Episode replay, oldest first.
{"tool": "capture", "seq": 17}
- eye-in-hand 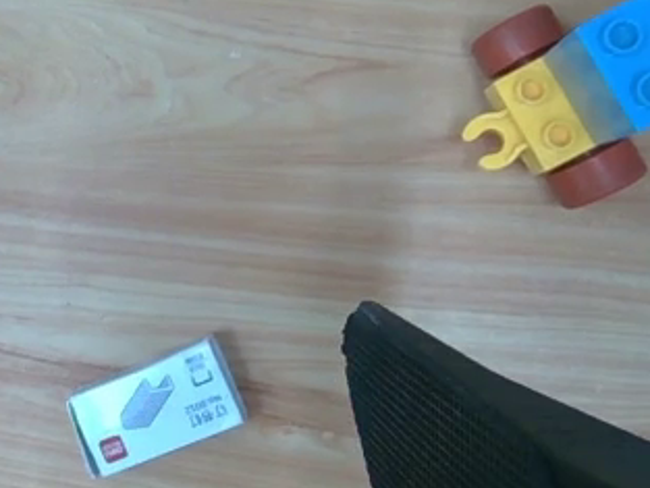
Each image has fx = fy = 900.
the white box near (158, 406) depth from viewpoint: 0.305 m
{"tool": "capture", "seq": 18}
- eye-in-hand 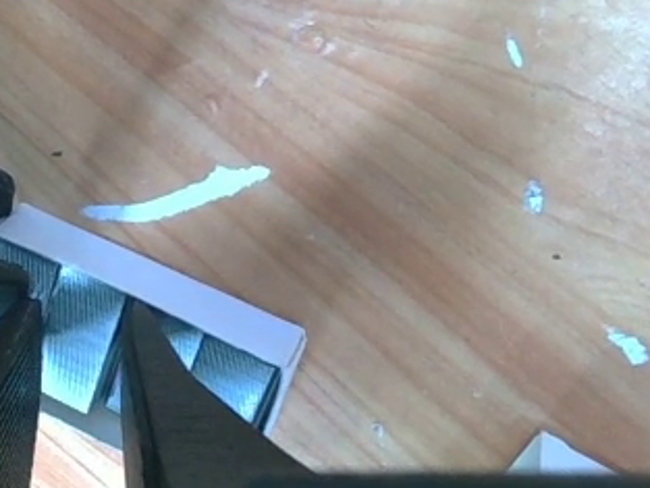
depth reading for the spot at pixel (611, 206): 0.136 m
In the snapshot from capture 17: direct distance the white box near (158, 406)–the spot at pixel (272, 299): 0.055 m
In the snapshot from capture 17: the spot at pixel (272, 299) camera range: 0.321 m
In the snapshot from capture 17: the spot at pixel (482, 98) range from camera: 0.320 m
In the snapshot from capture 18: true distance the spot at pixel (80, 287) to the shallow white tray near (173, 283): 0.016 m
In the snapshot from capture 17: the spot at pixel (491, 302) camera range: 0.321 m
